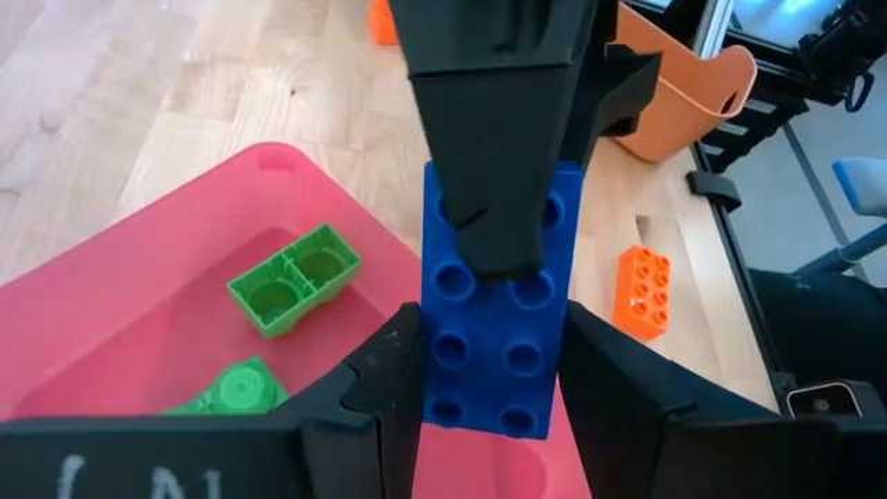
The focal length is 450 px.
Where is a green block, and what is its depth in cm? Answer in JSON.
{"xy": [306, 272], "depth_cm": 24.6}
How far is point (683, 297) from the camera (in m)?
0.36
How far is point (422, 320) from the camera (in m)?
0.10
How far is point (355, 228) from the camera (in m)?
0.25
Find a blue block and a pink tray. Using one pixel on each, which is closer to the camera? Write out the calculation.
Blue block: pixel (491, 323), depth: about 9.8 cm
Pink tray: pixel (128, 327), depth: about 23.5 cm
Comparison: 9.8 < 23.5
Closer: blue block
